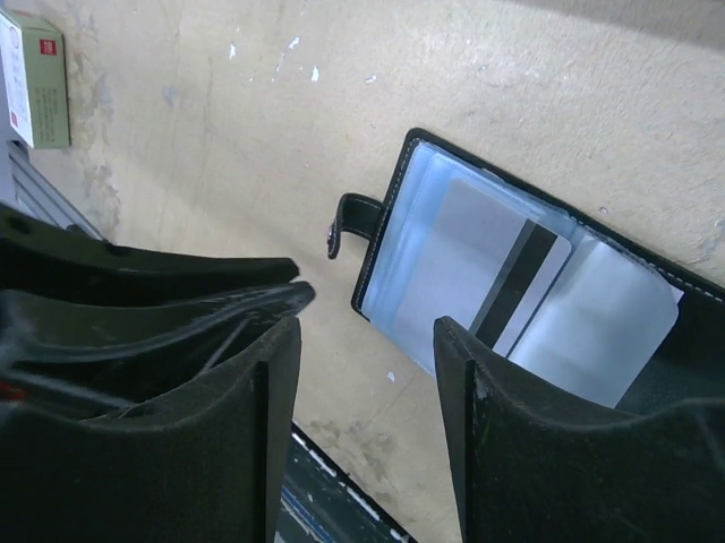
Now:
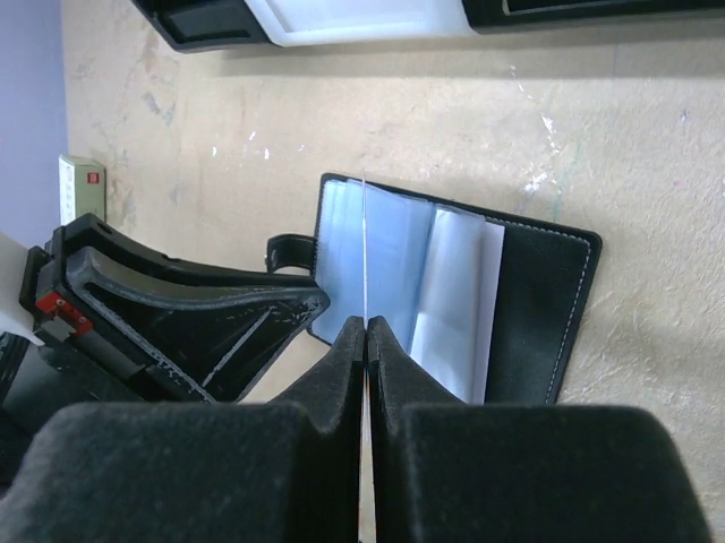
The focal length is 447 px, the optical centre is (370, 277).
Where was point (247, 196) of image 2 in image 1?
[280, 124]
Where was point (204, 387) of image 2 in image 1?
hidden
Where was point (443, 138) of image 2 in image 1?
[610, 122]
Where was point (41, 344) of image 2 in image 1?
hidden
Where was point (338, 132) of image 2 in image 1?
[435, 71]
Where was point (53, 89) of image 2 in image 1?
out of view
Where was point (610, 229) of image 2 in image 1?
out of view
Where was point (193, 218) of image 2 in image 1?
[196, 133]
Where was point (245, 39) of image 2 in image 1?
out of view
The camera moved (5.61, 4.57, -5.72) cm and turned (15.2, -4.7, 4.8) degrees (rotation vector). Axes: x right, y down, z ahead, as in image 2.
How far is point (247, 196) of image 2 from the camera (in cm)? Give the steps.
Match in image 1: (280, 124)
Lens distortion: small
Corrected for the turn = (280, 124) rotated by (-15.2, 4.7, -4.8) degrees = (314, 255)
Parallax in x = 314 − 247 = 67 px
Pixels from centre = 314 − 370 = -56 px
Depth = (focal length × move right − pixels from centre × move ahead) / parallax = (447 × 5.61 − (-56) × (-5.72)) / 67 = (2507.67 − 320.32) / 67 = 2187.35 / 67 = 32.6 cm
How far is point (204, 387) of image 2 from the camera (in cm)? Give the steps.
Match in image 1: hidden, so can't triangulate
Estimated depth ≈ 21.0 cm
